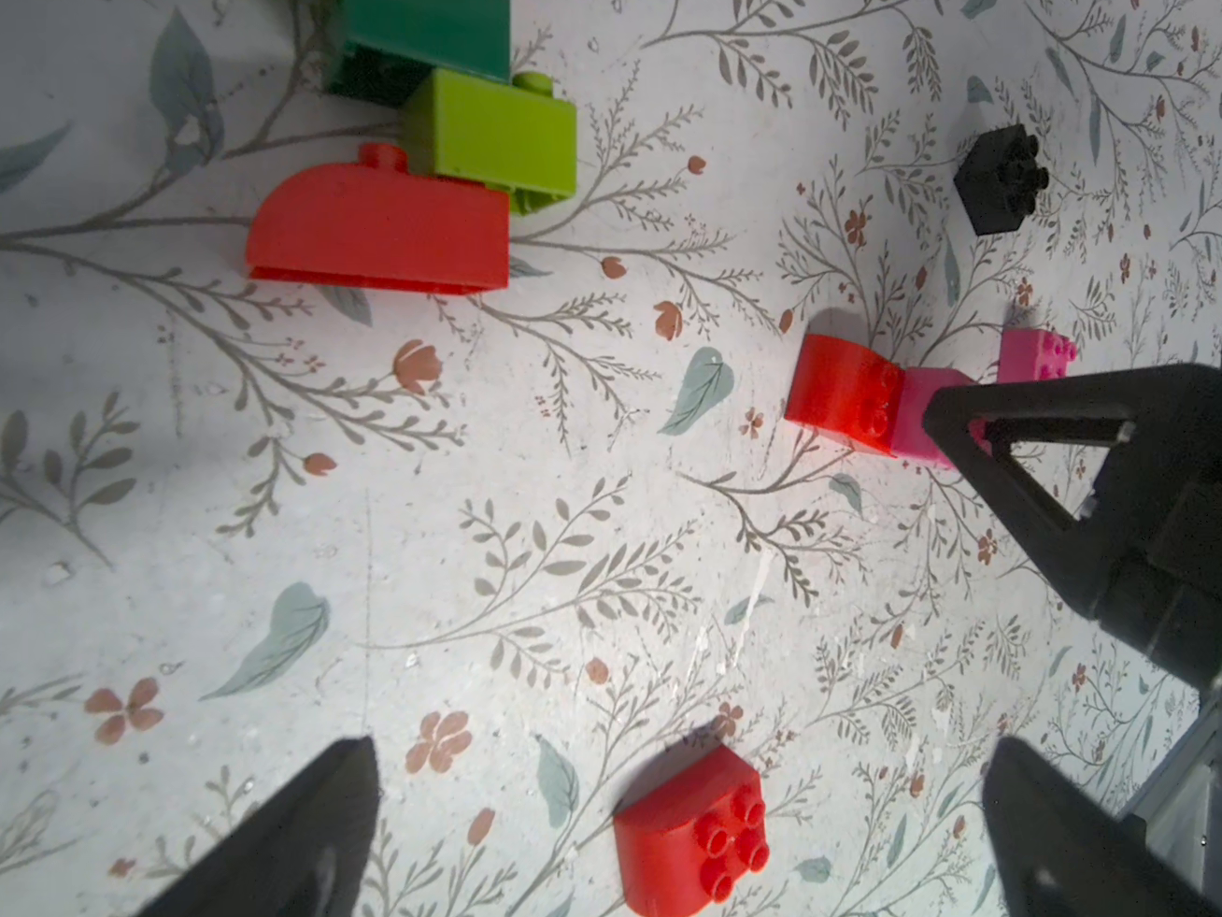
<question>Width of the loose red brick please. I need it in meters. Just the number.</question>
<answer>0.052</answer>
